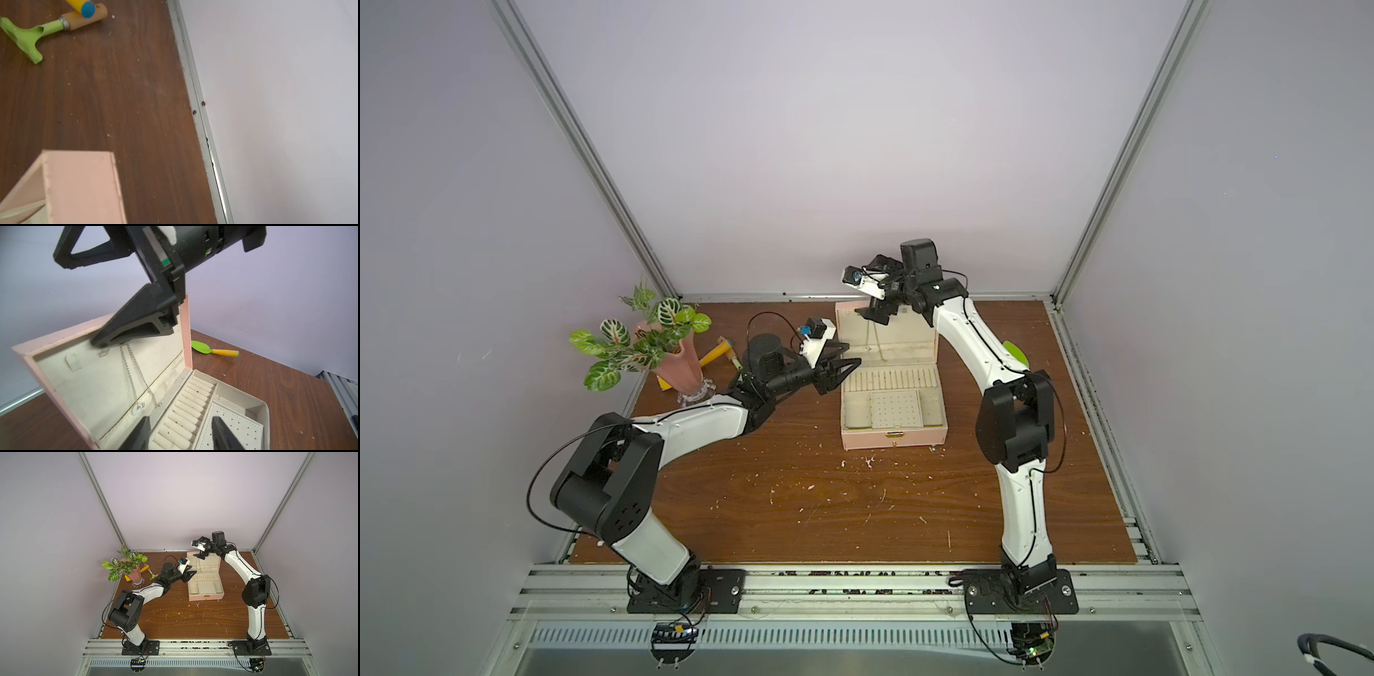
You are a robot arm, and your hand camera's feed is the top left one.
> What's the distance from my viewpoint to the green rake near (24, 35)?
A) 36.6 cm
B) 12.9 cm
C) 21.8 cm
A
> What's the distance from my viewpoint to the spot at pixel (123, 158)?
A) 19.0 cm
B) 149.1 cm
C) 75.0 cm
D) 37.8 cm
D
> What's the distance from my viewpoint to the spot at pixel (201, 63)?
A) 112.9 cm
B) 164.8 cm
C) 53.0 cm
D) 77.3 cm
C
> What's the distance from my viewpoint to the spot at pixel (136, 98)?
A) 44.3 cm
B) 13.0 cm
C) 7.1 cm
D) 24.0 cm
A
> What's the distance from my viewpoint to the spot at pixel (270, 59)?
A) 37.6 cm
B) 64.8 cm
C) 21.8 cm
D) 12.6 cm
A
